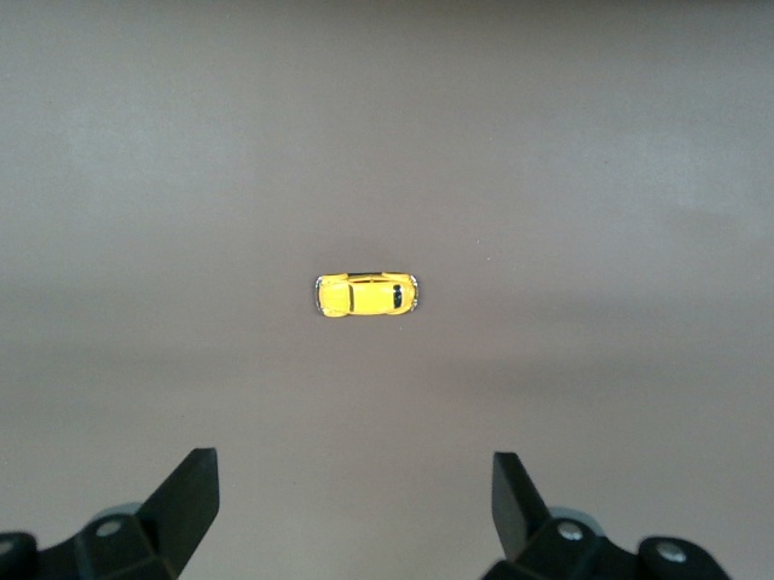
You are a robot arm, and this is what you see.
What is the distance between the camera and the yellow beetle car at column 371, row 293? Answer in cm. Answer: About 49.7 cm
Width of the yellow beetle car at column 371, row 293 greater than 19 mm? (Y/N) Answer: Y
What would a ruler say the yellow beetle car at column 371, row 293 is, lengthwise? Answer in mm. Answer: About 111 mm
